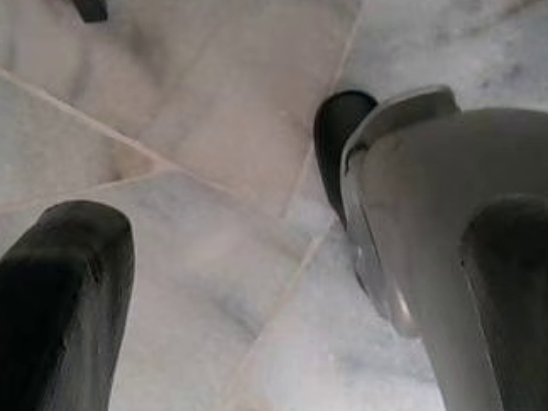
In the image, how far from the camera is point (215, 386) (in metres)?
0.653

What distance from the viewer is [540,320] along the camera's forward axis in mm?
80

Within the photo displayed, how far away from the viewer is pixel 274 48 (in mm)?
589

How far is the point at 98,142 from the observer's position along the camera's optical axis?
0.611 meters

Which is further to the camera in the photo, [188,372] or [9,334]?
[188,372]

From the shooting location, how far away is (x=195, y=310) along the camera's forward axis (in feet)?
2.092

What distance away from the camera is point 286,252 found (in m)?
0.623

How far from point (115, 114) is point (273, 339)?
25.0 cm

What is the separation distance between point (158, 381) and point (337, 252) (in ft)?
0.692

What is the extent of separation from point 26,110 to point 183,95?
144 millimetres

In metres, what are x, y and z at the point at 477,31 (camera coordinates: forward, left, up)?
(0.581, -0.172, 0.147)

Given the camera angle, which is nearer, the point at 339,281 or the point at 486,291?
the point at 486,291

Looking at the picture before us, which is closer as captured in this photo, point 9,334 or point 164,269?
point 9,334

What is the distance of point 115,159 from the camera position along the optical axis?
61.4cm

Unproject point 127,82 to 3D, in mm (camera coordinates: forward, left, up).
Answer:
(599, 128, 108)

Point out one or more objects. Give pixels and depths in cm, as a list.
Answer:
- marble floor (212, 38): 58.9 cm

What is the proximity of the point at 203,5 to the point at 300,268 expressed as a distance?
246mm

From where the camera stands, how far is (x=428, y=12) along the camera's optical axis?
0.579m
